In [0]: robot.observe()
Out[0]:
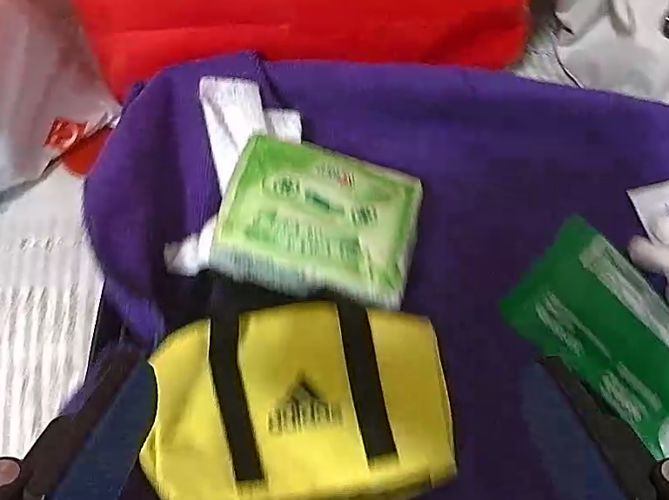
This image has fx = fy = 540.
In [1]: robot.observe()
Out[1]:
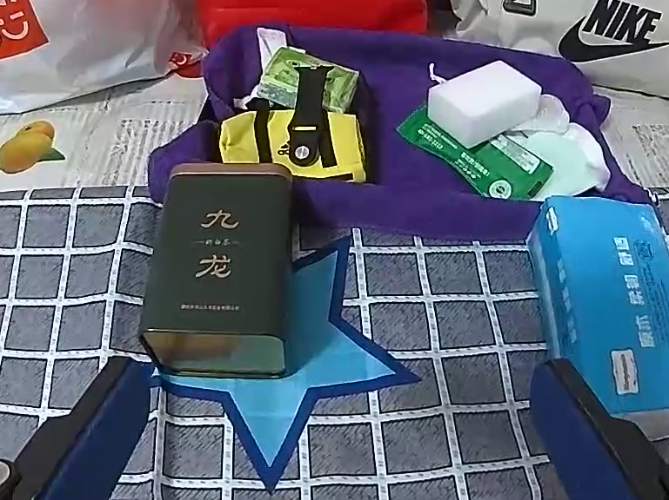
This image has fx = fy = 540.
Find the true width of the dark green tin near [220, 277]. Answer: about 81 mm
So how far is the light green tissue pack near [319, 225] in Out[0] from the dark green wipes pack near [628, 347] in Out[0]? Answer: about 138 mm
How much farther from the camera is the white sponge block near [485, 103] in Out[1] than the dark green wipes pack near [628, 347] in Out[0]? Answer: 189 mm
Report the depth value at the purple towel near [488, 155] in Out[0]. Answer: about 261 mm
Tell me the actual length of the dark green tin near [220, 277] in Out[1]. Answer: about 129 mm
